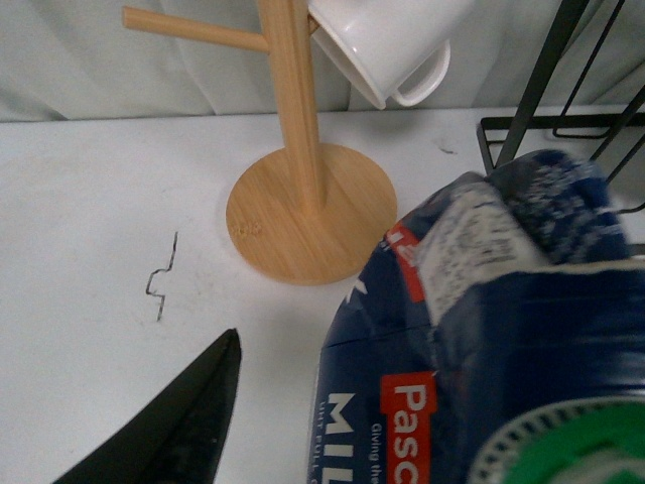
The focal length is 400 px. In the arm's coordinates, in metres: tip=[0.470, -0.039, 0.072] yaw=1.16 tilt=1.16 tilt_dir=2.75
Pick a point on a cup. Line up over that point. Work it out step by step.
Cup: at (377, 40)
Spot straight below the gripper: (355, 358)
Gap right in the picture: about 0.014 m
Gap up in the picture: about 0.138 m
Picture right, in the arm's axes = (cos(yaw), sin(yaw)) = (cos(1.16), sin(1.16)) = (0.399, 0.917)
Picture up, in the arm's axes = (-sin(yaw), cos(yaw)) = (-0.917, 0.399)
Move = gap right * picture right + gap up * picture up = 0.014 * (0.399, 0.917) + 0.138 * (-0.917, 0.399) = (-0.121, 0.068) m
New position = tip + move = (0.470, -0.039) + (-0.121, 0.068) = (0.349, 0.029) m
Length of the move = sqrt((-0.121)^2 + 0.068^2) = 0.139 m
Lined up before moving (within 0.02 m)? 0.139 >= 0.02, so no
